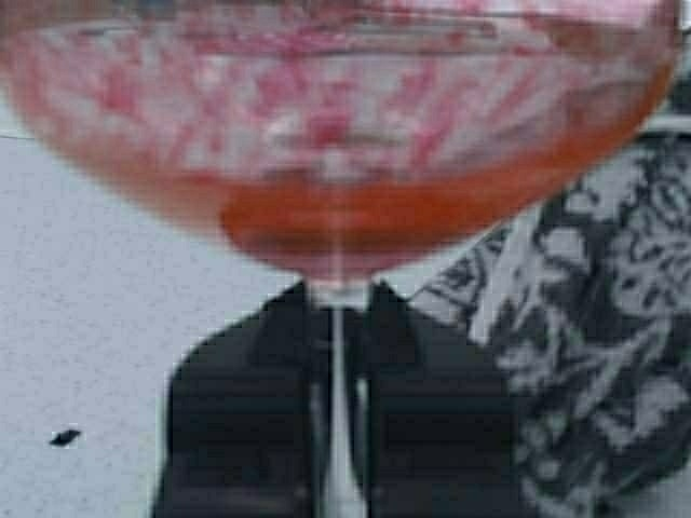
the surface at <34, 375> camera range	0.268 m
the surface at <105, 405> camera depth	0.253 m
proximity winner the surface at <84, 245> vs the surface at <21, 355>	the surface at <21, 355>
relative depth the surface at <104, 357> wrt the surface at <110, 490>	0.058 m
sensor-to-surface at <39, 301> distance	0.319 m
Euclidean the surface at <105, 405>–the surface at <110, 490>	0.040 m
